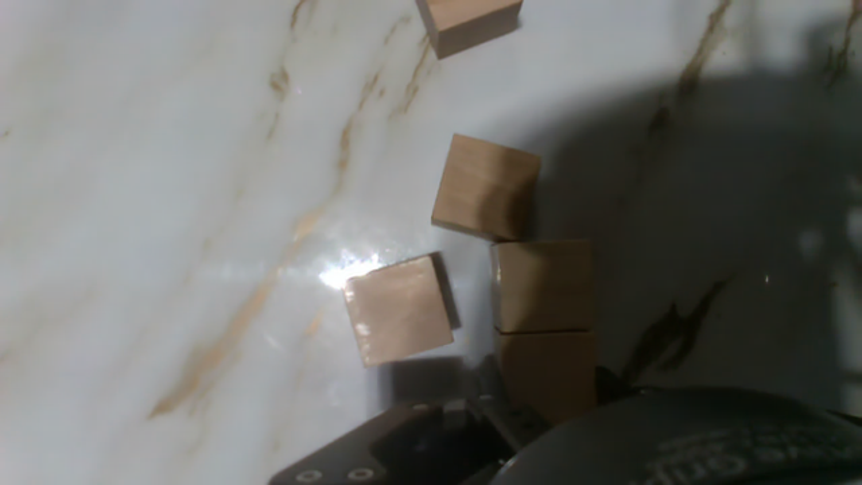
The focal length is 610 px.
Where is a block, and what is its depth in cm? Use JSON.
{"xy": [482, 202], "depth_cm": 19.6}
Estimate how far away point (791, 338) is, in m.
0.227
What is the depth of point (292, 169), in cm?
22.5
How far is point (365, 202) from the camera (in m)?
0.225
